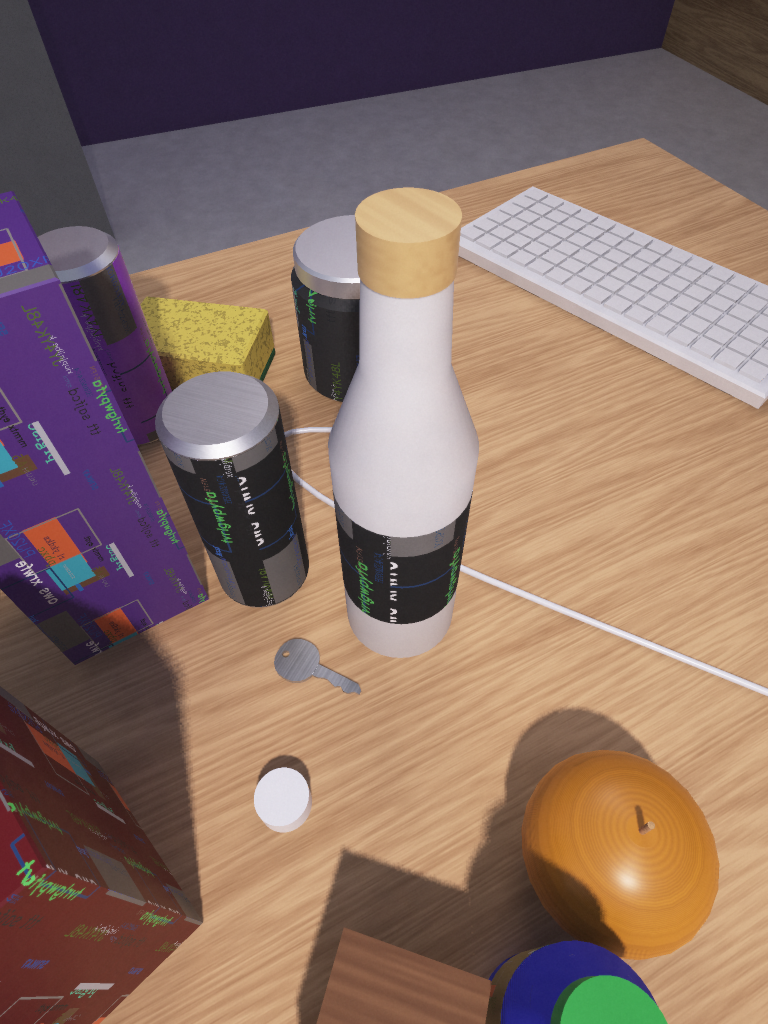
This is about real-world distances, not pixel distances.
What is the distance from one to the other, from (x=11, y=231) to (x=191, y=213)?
2322mm

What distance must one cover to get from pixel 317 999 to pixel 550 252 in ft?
1.779

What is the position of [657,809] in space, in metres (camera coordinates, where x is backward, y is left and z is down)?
(-0.235, -0.102, 0.110)

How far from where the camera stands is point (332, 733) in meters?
0.320

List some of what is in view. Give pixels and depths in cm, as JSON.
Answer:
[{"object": "can", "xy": [237, 483], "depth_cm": 27.3}, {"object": "bottle", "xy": [403, 429], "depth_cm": 21.8}]

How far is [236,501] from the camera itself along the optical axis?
0.282 m

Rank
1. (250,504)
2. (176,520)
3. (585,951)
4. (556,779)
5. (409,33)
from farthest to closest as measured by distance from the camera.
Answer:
1. (409,33)
2. (176,520)
3. (250,504)
4. (556,779)
5. (585,951)

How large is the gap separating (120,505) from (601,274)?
1.427ft

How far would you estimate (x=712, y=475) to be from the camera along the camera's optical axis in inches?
16.52

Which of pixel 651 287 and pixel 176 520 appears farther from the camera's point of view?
pixel 651 287

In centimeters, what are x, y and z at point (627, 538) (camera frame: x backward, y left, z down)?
(-39.0, -15.0, 1.6)

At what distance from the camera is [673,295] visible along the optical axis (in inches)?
20.13

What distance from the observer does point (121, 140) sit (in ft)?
8.569

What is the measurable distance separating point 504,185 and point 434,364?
54.8 centimetres

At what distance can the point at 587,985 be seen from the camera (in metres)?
0.173

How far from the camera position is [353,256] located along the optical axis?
395 millimetres

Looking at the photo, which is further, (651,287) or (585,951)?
(651,287)

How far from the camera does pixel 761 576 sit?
0.373 metres
